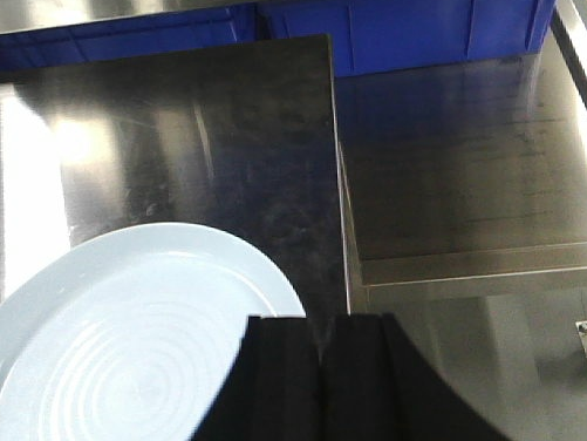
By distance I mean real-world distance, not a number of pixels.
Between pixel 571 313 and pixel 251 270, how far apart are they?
3.348 ft

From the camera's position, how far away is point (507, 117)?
92.7 centimetres

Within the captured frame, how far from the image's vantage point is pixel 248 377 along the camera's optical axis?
94mm

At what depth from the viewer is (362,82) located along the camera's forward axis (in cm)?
104.5

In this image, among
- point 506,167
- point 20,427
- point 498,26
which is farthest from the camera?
point 498,26

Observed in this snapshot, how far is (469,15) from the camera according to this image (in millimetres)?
928

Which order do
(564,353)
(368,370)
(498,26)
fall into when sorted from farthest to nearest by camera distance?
(564,353) > (498,26) > (368,370)

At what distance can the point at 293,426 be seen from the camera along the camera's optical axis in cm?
8.2

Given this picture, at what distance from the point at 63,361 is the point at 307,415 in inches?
10.75

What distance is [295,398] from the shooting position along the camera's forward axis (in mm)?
88

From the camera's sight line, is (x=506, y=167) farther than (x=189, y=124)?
Yes

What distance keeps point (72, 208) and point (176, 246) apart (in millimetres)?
93

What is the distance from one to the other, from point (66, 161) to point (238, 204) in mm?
138

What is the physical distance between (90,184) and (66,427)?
0.532 feet

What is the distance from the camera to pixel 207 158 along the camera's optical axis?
1.296 ft

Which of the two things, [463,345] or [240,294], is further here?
[463,345]

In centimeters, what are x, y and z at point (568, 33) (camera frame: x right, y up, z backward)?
(48.3, 32.8, -99.6)

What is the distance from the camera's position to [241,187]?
0.376 m

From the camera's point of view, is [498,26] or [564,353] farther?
[564,353]

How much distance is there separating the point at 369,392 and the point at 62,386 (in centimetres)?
26.7

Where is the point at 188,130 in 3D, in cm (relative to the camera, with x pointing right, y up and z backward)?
(-7.4, 6.4, -41.4)

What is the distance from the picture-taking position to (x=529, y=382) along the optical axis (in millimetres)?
1089

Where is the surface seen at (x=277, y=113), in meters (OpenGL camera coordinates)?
(-0.011, 0.076, -0.409)
